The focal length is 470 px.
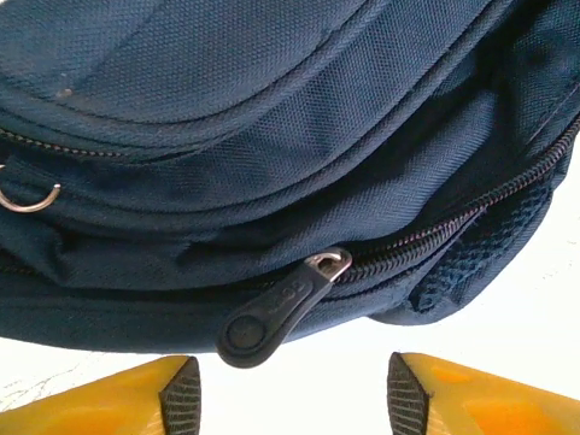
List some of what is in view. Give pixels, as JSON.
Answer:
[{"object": "small metal ring", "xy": [19, 192]}]

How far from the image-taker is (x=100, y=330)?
0.440ft

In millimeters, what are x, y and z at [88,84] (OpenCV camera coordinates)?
(-39, -26, 89)

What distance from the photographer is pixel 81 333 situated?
132 mm

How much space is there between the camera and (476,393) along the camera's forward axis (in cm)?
7.2

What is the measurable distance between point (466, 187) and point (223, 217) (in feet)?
0.236

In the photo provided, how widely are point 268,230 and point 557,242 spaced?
19.7 centimetres

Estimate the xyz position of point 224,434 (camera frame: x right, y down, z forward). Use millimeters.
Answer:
(-23, 78, 169)

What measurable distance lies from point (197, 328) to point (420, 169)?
7.7 centimetres

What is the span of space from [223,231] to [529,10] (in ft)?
0.348

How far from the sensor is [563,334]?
0.255 meters

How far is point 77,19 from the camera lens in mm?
89

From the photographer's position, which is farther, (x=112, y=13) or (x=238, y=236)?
(x=238, y=236)

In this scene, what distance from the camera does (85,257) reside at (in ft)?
0.381

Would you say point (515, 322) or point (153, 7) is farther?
point (515, 322)

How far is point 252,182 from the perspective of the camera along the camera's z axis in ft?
0.378

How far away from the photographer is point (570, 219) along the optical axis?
26.0 cm

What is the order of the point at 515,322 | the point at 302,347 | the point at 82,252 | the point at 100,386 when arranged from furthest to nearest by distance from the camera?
the point at 515,322 > the point at 302,347 > the point at 82,252 > the point at 100,386
